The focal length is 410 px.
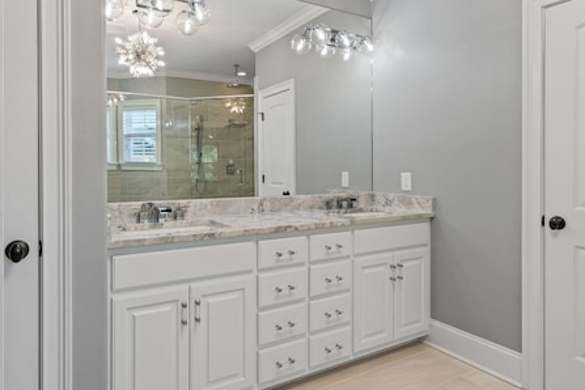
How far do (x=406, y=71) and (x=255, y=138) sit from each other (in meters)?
1.17

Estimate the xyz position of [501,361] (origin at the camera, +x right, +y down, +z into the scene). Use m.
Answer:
(1.16, 0.92, 2.42)

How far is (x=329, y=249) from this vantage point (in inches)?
90.8

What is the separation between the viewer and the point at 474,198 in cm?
251

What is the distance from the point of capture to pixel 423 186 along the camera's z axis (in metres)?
2.81

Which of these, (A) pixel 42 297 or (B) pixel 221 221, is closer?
(A) pixel 42 297

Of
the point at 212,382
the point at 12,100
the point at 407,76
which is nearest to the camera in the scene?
the point at 12,100

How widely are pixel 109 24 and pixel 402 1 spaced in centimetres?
197

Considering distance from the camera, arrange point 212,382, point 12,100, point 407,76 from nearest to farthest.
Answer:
point 12,100 < point 212,382 < point 407,76

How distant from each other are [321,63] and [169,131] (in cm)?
127

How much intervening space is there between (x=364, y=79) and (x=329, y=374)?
206cm

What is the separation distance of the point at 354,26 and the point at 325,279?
189cm

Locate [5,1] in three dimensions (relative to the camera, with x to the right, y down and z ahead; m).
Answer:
(-0.98, -0.66, 1.31)

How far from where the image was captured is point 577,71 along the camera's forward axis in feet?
6.59

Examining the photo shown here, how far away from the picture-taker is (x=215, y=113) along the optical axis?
2526mm

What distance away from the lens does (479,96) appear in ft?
7.97

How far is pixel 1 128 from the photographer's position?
1.16 metres

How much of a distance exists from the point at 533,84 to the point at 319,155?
1.36m

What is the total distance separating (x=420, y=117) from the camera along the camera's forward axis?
278cm

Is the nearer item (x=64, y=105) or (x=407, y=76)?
(x=64, y=105)

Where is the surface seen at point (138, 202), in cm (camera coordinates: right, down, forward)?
(-86, 4, 224)

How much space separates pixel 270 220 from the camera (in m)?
2.34

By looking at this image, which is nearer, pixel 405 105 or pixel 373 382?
pixel 373 382
